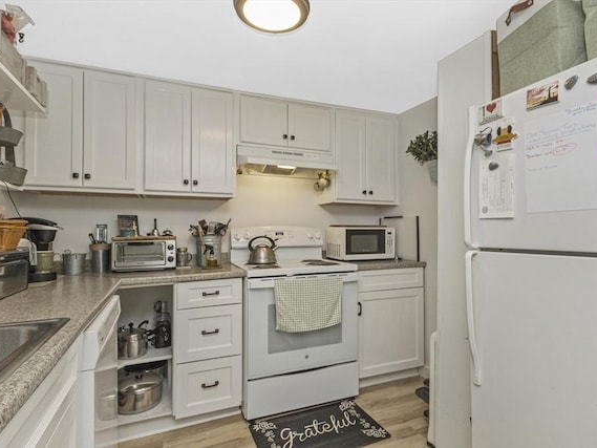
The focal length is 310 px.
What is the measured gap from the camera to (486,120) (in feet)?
4.46

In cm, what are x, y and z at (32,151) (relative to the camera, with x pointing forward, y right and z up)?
(199, -166, 45)

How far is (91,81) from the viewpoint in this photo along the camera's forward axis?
2.10m

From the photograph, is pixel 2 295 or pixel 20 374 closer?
pixel 20 374

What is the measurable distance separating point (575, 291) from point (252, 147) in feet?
7.00

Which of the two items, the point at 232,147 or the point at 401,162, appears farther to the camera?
the point at 401,162

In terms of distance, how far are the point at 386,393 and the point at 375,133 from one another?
88.6 inches

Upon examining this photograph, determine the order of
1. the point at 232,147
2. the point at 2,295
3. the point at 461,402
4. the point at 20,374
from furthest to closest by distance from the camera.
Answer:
the point at 232,147 > the point at 461,402 > the point at 2,295 > the point at 20,374

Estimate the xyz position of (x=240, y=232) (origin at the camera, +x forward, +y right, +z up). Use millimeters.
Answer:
(2629, -479, -70)

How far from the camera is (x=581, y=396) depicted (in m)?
0.98

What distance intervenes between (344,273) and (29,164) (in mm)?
2189

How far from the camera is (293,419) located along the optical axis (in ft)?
6.92

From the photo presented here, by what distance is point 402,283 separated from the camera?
103 inches

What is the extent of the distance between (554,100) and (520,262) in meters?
0.60

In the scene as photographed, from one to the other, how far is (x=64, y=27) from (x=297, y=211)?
2070 mm

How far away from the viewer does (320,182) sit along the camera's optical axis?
9.69 ft

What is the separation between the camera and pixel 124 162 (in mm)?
2190

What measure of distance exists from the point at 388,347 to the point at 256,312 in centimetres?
120

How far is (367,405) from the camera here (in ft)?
7.45

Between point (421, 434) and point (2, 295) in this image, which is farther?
point (421, 434)

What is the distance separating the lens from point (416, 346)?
2.67 metres

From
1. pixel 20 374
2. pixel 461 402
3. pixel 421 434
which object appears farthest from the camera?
pixel 421 434

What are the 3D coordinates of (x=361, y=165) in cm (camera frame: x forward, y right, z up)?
(291, 59, 55)
